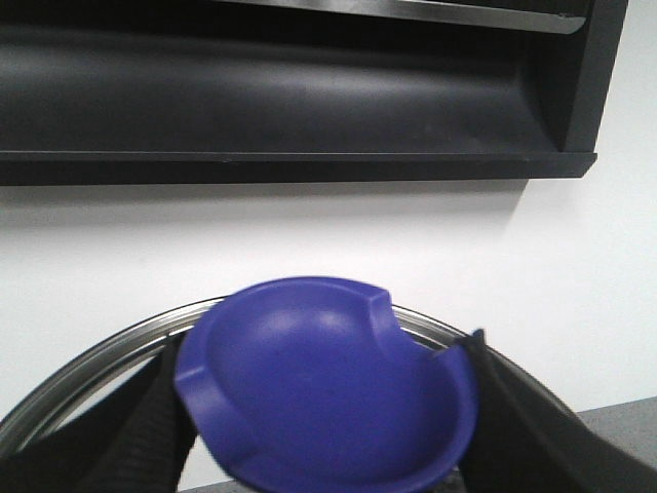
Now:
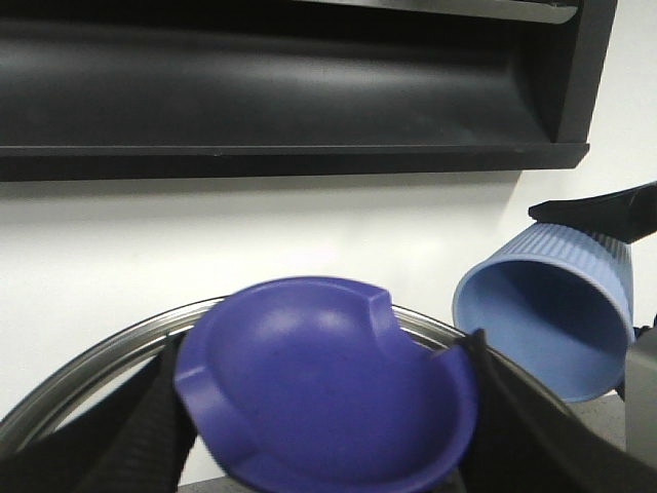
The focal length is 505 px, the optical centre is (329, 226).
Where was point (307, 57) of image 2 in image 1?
[314, 64]
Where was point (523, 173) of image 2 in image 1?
[529, 181]
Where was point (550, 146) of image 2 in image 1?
[558, 155]
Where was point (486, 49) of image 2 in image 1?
[493, 58]
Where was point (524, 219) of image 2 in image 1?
[530, 227]
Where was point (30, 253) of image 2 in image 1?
[37, 257]
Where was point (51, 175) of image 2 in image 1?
[59, 181]
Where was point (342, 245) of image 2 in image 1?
[347, 252]
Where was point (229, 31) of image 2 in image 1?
[237, 39]
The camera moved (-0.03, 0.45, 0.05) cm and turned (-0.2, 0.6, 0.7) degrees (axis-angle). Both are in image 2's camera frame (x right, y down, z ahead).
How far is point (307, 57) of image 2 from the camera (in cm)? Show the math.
In image 1: (314, 64)
Lens distortion: small
Corrected for the turn = (314, 64) rotated by (0.2, -0.6, -0.7) degrees = (307, 62)
Disparity in y = 62 - 57 = 5 px, too small to triangulate
Estimated depth: about 39.2 cm
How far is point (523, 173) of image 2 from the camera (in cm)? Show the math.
In image 1: (529, 181)
Lens distortion: small
Corrected for the turn = (529, 181) rotated by (0.2, -0.6, -0.7) degrees = (522, 177)
Disparity in y = 177 - 173 = 4 px, too small to triangulate
Estimated depth: about 52.2 cm
